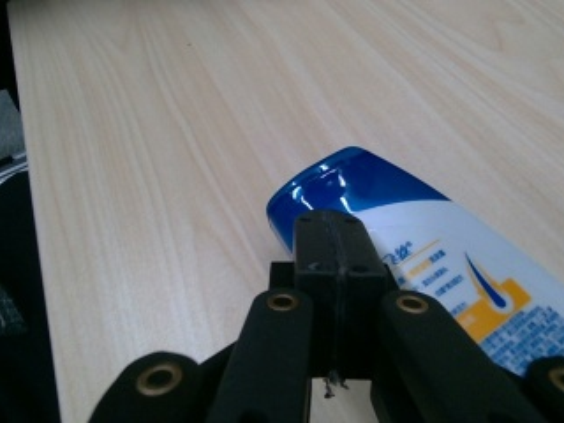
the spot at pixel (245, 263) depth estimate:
152mm
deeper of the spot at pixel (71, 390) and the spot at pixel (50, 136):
The spot at pixel (50, 136)
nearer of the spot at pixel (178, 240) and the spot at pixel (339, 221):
The spot at pixel (339, 221)
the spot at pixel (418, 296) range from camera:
72mm
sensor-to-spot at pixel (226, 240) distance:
159mm
